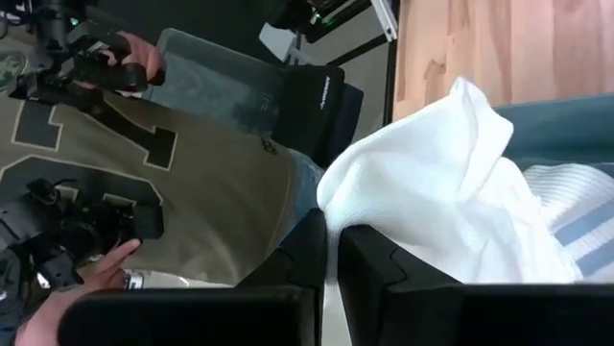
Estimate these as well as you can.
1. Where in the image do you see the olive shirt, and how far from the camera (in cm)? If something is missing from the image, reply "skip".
[172, 183], 64.4 centimetres
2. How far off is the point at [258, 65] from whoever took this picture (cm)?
135.3 centimetres
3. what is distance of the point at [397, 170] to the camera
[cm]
11.3 centimetres
